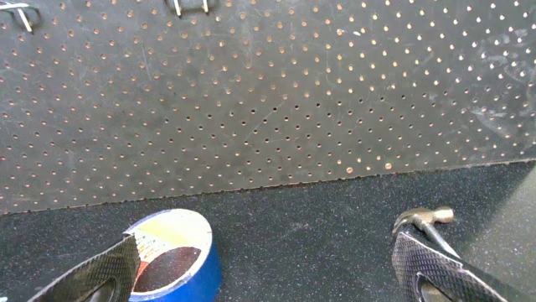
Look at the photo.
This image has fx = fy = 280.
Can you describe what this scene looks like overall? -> A dark, speckled surface sits in front of a black pegboard with rows of small holes and a few metal hooks near the top. A blue roll of tape is on the left and a hammer is on the right. Two dark, textured gripper fingers reach in from the bottom of the view.
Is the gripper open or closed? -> The gripper is open, with its fingers spread wide apart.
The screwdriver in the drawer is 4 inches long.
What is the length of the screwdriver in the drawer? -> 4 inches
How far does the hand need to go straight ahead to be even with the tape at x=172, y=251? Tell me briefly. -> Approximately 12.3 cm.
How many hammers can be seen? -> One
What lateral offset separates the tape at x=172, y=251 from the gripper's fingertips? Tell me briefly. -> From here, 9.9 cm to the left.
